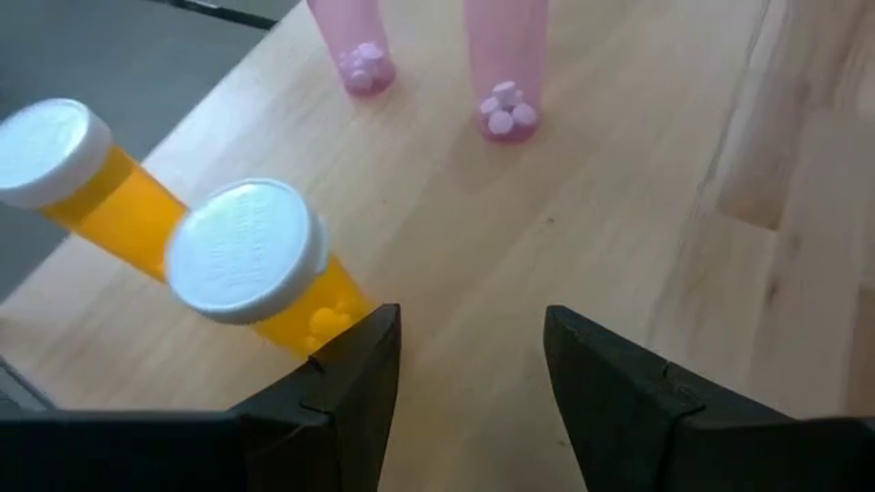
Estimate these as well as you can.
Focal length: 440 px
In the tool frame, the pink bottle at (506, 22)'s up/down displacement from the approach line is 2.9 inches up.
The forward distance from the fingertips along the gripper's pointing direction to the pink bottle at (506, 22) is 1.6 inches.
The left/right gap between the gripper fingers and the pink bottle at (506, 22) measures 0.3 inches to the right.
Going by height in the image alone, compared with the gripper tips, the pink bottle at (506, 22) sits higher.
